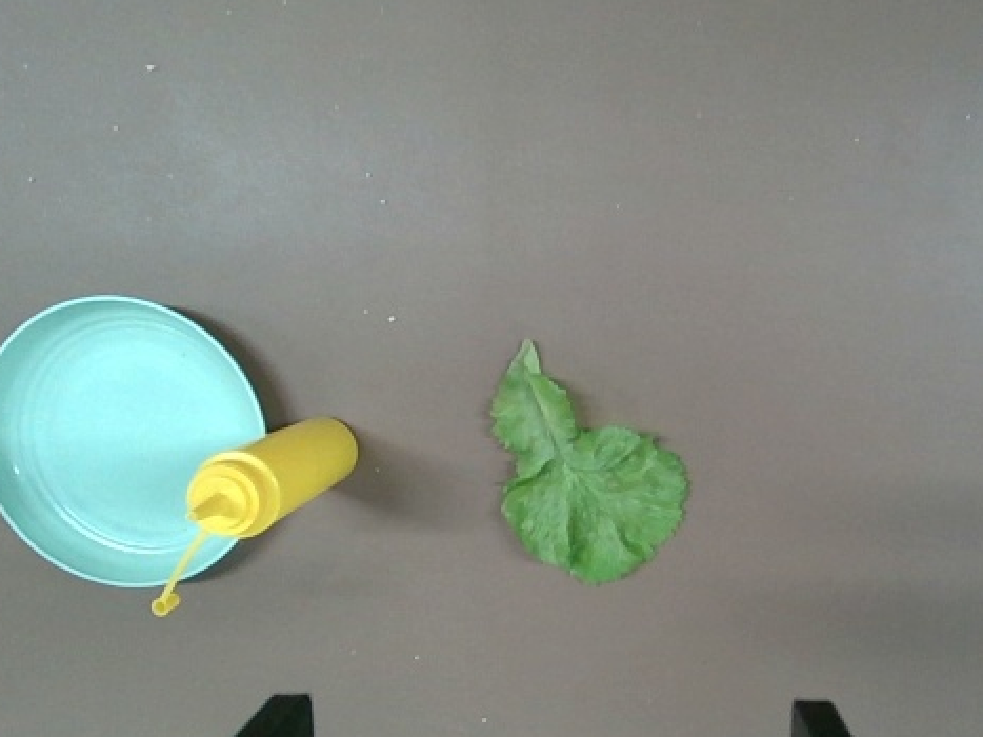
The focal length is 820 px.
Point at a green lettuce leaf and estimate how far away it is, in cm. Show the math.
Location: (596, 498)
Edges: (494, 420), (657, 545)
Span in pixels = √((657 − 494)² + (545 − 420)²) = 205 px
Physical span ≈ 14.1 cm
Depth = focal length × physical span / span in pixels = 820 × 14.1 / 205 = 56.4 cm
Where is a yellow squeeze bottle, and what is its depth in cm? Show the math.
Location: (241, 491)
Edges: (206, 462), (259, 531)
Span in pixels = √((259 − 206)² + (531 − 462)²) = 87 px
Physical span ≈ 4.4 cm
Depth = focal length × physical span / span in pixels = 820 × 4.4 / 87 = 41.5 cm
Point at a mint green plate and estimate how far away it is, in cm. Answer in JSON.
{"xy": [110, 396], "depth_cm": 55.8}
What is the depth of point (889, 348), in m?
0.543
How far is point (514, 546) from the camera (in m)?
0.572
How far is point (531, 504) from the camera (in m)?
0.550
